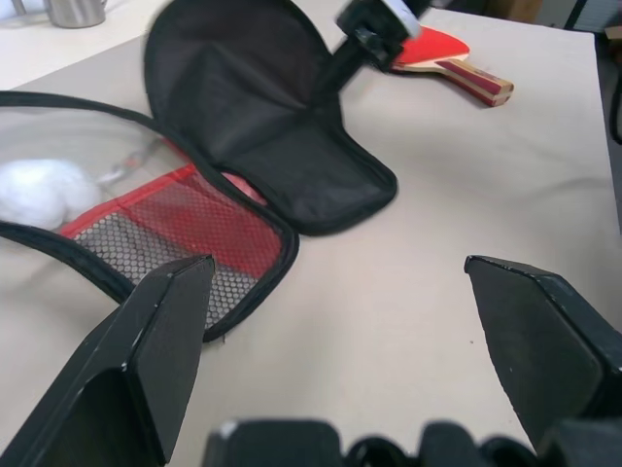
- farther one between the point at (560,361) and the table tennis paddle at (443,54): table tennis paddle at (443,54)
- farther one between the point at (90,232) and the point at (359,421): point at (90,232)
- farther one between the point at (208,124) and the point at (459,41): point at (459,41)
- the point at (277,207) observed depth (centimeters): 27.6
- range the point at (277,207) to the point at (560,361) (centimeters): 22.4
- measured depth of the point at (248,206) (centimeters): 27.6
